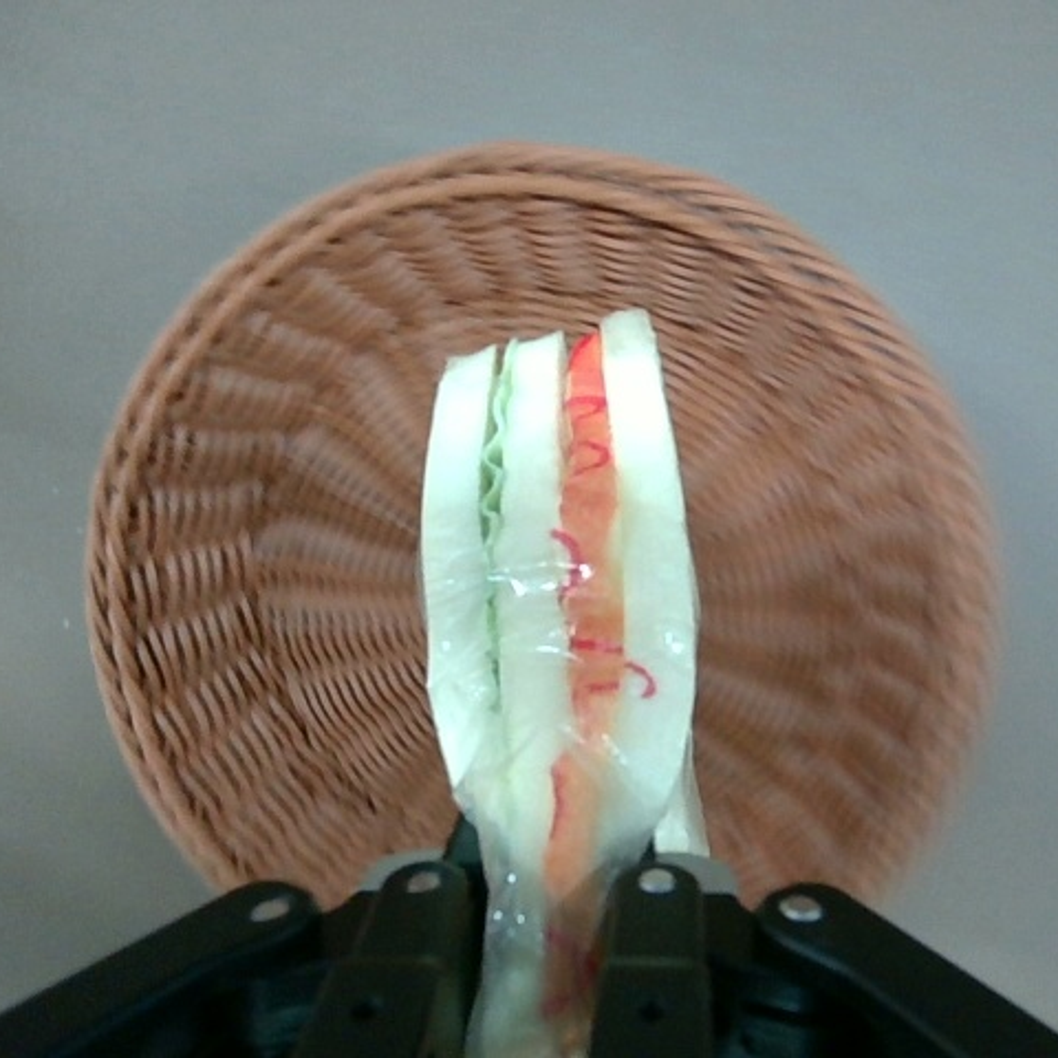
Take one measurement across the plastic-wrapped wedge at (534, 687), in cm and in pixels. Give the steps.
Physical size ≈ 4.2 cm
Opposite edges: (428, 693), (694, 679)
Apparent size = √((694 − 428)² + (693 − 679)²) = 266 px
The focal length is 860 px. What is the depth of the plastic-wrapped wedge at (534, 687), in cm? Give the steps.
Depth = focal length × physical size ÷ apparent size = 860 × 4.2 ÷ 266 = 13.6 cm
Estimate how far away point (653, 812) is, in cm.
12.9
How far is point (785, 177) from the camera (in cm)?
30.0
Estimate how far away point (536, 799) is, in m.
0.127
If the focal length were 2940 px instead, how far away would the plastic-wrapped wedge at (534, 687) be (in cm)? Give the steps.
Depth = focal length × physical size ÷ apparent size = 2940 × 4.2 ÷ 266 = 46.4 cm
